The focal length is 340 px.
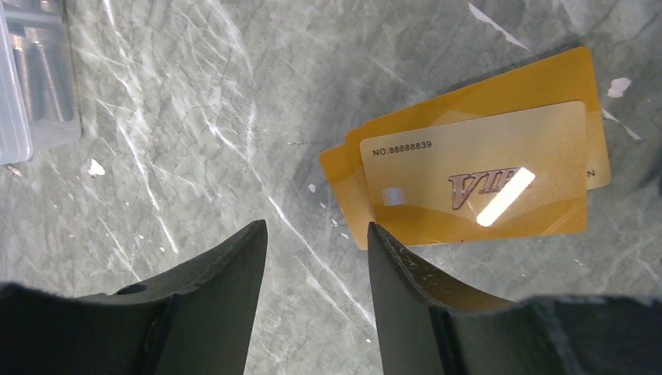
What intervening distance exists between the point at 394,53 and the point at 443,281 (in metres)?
0.095

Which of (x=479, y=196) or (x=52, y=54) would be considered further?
(x=52, y=54)

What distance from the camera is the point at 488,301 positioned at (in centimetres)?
6.9

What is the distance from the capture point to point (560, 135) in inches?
5.03

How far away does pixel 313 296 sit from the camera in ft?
0.627

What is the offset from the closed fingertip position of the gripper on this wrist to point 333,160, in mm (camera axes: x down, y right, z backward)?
(-31, 8, -8)

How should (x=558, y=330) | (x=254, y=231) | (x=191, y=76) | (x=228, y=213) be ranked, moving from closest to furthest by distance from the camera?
1. (x=558, y=330)
2. (x=254, y=231)
3. (x=191, y=76)
4. (x=228, y=213)

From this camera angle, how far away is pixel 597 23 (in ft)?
0.383

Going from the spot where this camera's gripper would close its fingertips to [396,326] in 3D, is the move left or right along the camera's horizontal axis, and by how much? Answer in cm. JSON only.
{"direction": "right", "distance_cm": 2.3}

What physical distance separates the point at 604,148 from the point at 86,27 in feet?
0.794

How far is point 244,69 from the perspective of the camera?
0.511ft

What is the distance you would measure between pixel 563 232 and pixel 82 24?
24.8 cm

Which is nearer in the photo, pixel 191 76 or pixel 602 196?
pixel 602 196

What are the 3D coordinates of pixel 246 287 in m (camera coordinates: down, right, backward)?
(0.033, -0.028, -0.114)

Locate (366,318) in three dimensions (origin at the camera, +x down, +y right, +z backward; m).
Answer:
(0.071, 0.020, -0.187)

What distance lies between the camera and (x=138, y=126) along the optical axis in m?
0.182

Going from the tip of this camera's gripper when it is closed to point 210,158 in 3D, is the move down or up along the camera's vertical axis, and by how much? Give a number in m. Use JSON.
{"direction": "up", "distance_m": 0.034}

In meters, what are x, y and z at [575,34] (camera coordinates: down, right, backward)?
(-0.055, 0.088, -0.119)

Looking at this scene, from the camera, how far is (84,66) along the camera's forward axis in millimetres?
178

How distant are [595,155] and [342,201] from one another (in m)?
0.103

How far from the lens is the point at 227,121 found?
0.549 feet

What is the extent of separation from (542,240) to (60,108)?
0.814ft

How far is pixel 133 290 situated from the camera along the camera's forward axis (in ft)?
0.244

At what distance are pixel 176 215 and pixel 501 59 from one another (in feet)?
0.599

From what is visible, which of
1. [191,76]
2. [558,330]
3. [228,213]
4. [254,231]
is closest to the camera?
[558,330]

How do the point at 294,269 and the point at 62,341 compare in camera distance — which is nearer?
the point at 62,341

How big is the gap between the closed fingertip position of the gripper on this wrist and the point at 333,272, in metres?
0.043
